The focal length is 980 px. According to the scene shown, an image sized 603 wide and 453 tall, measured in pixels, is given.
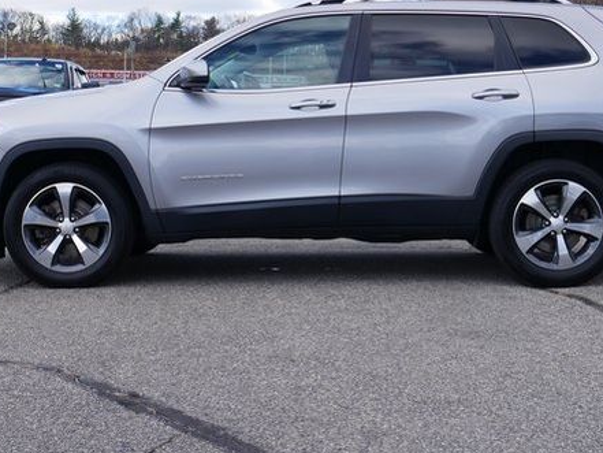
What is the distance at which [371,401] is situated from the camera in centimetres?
424

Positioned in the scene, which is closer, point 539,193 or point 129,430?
point 129,430

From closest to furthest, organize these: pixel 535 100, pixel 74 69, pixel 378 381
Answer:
pixel 378 381 → pixel 535 100 → pixel 74 69

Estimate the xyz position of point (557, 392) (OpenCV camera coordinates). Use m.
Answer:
(1.12, 0.72, 4.33)

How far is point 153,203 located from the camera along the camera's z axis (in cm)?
645

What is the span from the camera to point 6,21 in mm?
25614

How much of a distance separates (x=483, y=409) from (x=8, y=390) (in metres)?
2.10

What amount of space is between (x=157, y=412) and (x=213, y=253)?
409 centimetres

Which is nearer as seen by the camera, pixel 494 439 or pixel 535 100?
pixel 494 439

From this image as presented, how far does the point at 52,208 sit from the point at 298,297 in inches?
69.9

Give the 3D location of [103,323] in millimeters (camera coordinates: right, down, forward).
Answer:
(-1133, 554, 5657)

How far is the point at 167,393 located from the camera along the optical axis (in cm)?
438

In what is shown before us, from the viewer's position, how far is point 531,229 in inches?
251

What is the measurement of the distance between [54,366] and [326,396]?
1.40m

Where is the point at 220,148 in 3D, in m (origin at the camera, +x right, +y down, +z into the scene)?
(-0.52, -0.51, 6.38)

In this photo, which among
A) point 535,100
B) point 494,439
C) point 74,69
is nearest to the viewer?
point 494,439

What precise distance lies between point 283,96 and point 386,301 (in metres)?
1.49

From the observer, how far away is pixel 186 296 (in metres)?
6.40

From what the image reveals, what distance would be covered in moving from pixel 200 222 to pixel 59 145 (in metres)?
1.06

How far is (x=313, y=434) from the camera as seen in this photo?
153 inches

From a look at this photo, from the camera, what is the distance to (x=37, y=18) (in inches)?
952

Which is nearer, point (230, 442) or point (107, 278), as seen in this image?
point (230, 442)

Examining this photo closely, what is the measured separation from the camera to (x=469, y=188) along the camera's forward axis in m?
6.31
